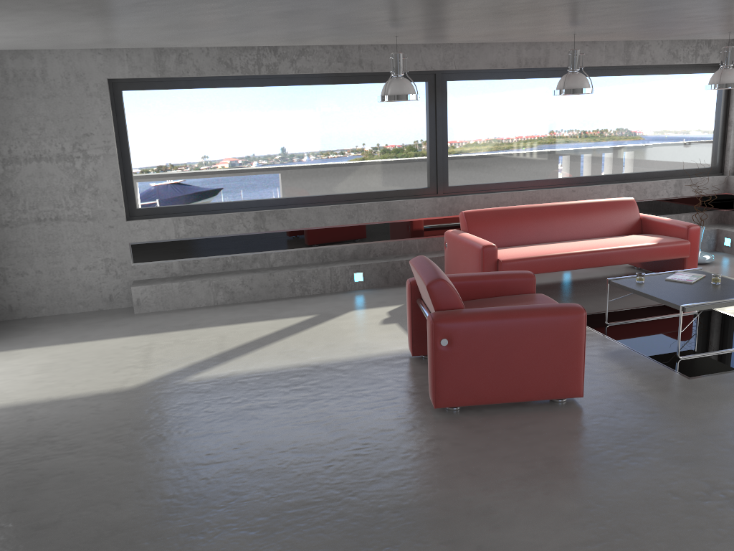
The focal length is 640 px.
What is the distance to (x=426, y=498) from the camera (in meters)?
3.28

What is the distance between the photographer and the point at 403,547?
9.57ft

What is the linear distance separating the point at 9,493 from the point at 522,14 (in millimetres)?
4657

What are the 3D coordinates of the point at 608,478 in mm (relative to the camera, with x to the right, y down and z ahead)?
(1290, 1084, 3389)

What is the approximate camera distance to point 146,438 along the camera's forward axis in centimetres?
406

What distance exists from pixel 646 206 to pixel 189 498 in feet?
24.1

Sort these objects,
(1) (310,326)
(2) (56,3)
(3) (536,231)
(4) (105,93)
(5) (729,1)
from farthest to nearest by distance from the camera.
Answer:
(3) (536,231) > (4) (105,93) > (1) (310,326) > (5) (729,1) > (2) (56,3)

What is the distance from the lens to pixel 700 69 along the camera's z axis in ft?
27.7

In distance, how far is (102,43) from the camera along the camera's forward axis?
17.5ft

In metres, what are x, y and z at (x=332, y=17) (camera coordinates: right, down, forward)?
(-0.24, -1.85, 4.55)

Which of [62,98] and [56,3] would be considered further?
[62,98]

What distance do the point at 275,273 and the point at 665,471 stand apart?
4701mm

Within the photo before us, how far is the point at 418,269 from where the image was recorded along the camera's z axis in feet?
15.0

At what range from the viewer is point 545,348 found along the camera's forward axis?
4.15m

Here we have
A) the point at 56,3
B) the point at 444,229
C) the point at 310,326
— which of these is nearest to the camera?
the point at 56,3

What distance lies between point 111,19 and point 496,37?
3.56m

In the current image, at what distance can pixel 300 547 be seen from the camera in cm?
295

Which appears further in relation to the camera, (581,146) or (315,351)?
(581,146)

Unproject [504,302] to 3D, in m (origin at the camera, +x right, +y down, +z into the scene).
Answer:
(1.06, 0.21, 4.89)

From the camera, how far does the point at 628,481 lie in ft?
11.0

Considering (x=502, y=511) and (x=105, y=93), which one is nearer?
(x=502, y=511)

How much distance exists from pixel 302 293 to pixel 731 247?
568 centimetres

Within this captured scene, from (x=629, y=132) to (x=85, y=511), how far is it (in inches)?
307
